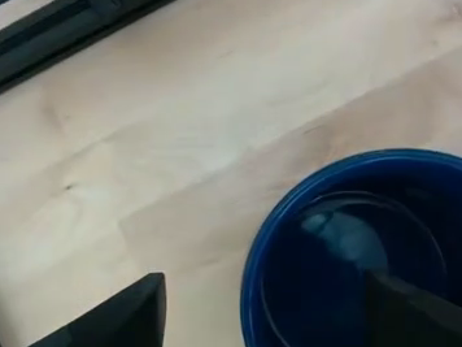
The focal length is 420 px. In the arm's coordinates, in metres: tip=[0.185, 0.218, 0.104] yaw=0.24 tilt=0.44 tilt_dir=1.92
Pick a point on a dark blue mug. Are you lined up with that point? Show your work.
Dark blue mug: pixel (406, 212)
Where the gripper would land: (258, 283)
Gap right in the picture ≈ 0.075 m
Gap up in the picture ≈ 0.030 m
Picture right, in the arm's axes = (cos(yaw), sin(yaw)) = (cos(0.24), sin(0.24)) = (0.971, 0.238)
Picture up, in the arm's axes = (-sin(yaw), cos(yaw)) = (-0.238, 0.971)
Move = gap right × picture right + gap up × picture up = 0.075 × (0.971, 0.238) + 0.030 × (-0.238, 0.971) = (0.066, 0.047) m
Goal = tip + move = (0.185, 0.218) + (0.066, 0.047) = (0.251, 0.265) m
Length of the move = √(0.066² + 0.047²) = 0.081 m
Lined up (within 0.02 m)? 0.081 ≥ 0.02, so no
